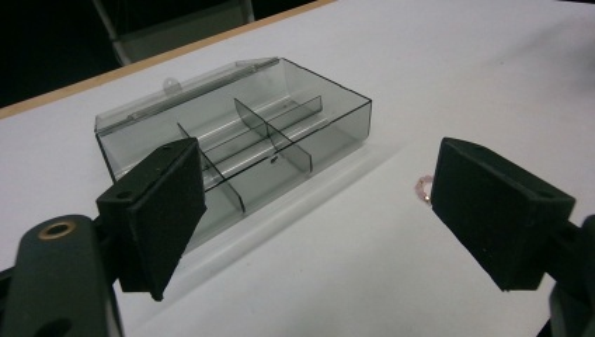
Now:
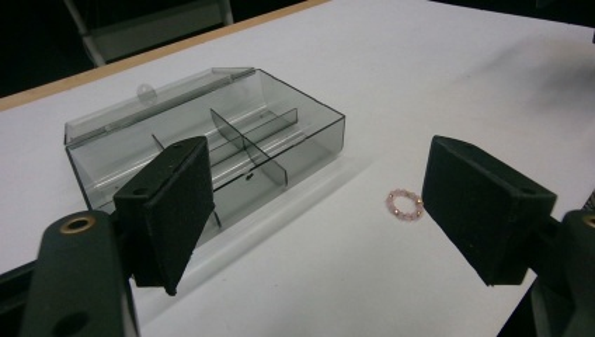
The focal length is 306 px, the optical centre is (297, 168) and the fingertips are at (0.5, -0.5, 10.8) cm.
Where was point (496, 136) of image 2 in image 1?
[532, 122]
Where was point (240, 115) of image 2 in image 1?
[265, 105]
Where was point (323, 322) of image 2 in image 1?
[350, 308]
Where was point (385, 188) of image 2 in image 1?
[414, 174]
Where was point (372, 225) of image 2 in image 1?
[401, 211]
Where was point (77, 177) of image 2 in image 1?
[107, 163]
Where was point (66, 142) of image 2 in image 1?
[96, 130]
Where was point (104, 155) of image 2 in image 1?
[132, 143]
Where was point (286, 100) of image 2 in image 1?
[311, 88]
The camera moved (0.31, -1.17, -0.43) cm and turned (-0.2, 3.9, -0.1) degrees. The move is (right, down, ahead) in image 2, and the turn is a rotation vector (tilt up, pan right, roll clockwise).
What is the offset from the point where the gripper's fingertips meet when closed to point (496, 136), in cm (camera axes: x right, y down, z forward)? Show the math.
Match in image 1: (532, 122)
Lens distortion: small, but the shift is too small to rely on once the turn is undone
Depth ≈ 27.9 cm
Right of the camera ≈ 18.3 cm
Down from the camera ≈ -2.9 cm
From the fingertips = (right, down, depth) - fingertips = (18.3, -2.9, 27.9) - (0.5, -0.5, 10.8) = (17.8, -2.4, 17.1) cm
Would the fingertips close on that exact spot? no
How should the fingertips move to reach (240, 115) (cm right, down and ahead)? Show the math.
Match in image 1: (265, 105)
Lens distortion: small
Corrected for the turn = (265, 105) rotated by (0.2, -3.9, 0.1) degrees = (244, 103)
Disparity in y = 103 - 115 = -12 px
Pixels from centre = 103 - 168 = -65 px
Depth = (focal length · move down - pixels from centre · move ahead) / disparity = (306 · (-1.17) - (-65) · (-0.43)) / (-12) = (-358.02 - 27.95) / (-12) = -385.97 / (-12) = 32.2 cm
Right of the camera = (x - centre x) · depth / focal length = (240 - 297) · 32.2 / 306 = -6.0 cm
Down from the camera = (y - centre y) · depth / focal length = (115 - 168) · 32.2 / 306 = -5.6 cm
From the fingertips = (right, down, depth) - fingertips = (-6.0, -5.6, 32.2) - (0.5, -0.5, 10.8) = (-6.5, -5.1, 21.4) cm
Would the fingertips close on that exact spot? no
